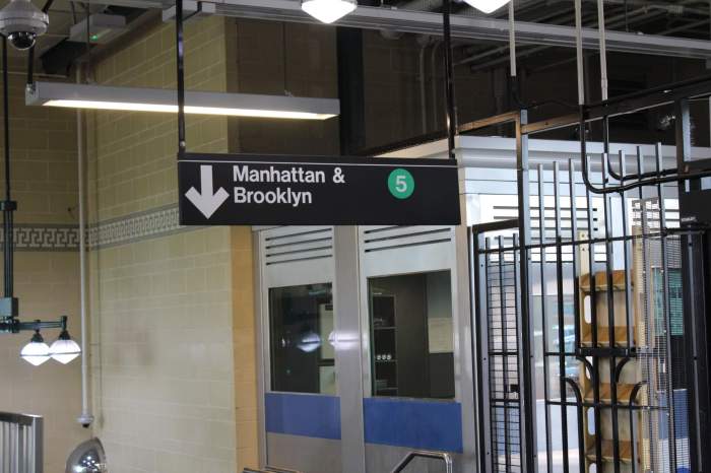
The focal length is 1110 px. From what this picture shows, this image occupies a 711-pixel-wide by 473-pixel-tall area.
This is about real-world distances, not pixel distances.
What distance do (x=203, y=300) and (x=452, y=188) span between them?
13.5ft

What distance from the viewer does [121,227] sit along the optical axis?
10648 mm

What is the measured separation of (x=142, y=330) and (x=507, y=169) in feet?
14.9

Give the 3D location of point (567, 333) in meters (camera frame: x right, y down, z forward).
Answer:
(1.33, 0.61, 6.98)

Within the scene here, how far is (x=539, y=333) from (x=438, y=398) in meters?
0.76

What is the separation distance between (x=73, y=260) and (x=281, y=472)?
19.0 ft

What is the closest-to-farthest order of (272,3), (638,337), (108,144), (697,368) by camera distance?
(697,368) < (638,337) < (272,3) < (108,144)

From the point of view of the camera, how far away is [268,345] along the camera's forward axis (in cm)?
873

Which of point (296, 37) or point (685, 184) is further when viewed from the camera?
point (296, 37)

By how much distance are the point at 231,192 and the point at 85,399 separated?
6.66m

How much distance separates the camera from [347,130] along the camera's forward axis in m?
8.45

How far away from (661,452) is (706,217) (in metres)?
1.10

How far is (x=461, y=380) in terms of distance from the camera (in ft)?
22.1

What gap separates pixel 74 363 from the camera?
1123 centimetres

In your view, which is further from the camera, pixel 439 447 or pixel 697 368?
pixel 439 447

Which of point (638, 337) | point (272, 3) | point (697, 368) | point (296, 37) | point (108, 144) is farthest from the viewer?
point (108, 144)

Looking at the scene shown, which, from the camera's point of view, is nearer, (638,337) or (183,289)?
(638,337)

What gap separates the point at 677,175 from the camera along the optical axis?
4324mm

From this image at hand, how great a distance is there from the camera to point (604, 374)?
18.5ft

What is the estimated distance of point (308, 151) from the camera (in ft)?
29.5

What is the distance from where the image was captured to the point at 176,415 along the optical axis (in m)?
9.55

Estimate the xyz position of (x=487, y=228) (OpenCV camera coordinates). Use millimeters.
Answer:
(744, -43, 6305)

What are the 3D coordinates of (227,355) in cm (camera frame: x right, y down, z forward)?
(-102, 94, 881)
